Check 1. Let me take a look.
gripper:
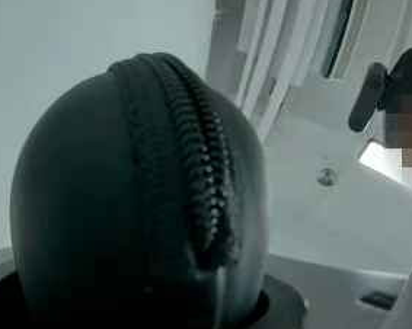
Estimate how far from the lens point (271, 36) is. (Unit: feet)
4.7 feet.
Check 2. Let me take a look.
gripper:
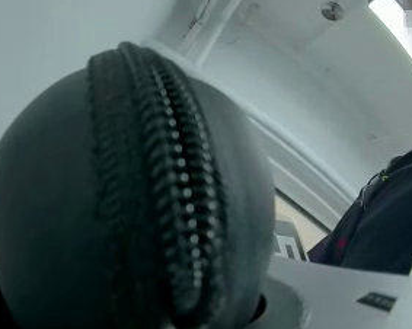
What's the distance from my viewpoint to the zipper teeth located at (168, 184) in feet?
0.2 feet.
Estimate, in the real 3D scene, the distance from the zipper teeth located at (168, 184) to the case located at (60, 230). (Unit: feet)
0.1 feet.
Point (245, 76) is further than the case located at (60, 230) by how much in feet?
7.8 feet.
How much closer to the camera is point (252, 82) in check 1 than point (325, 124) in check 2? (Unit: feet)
3.9 feet.
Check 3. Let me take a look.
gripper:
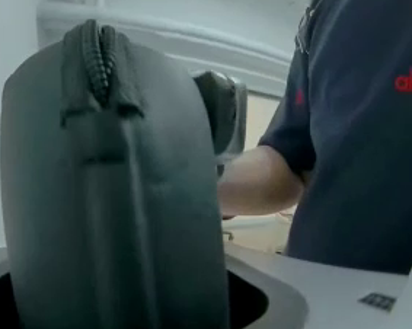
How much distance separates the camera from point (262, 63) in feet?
8.2 feet.
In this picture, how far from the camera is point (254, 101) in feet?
10.4 feet.
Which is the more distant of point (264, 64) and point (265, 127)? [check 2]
Point (264, 64).
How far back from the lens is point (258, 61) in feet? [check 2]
8.2 feet.
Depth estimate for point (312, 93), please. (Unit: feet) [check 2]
9.2 feet.
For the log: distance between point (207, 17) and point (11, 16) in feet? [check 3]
6.9 feet.
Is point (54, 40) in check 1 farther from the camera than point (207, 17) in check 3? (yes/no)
No.
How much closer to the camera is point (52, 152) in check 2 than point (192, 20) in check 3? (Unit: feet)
7.0 feet.
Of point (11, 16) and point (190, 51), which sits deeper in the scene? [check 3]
Point (190, 51).
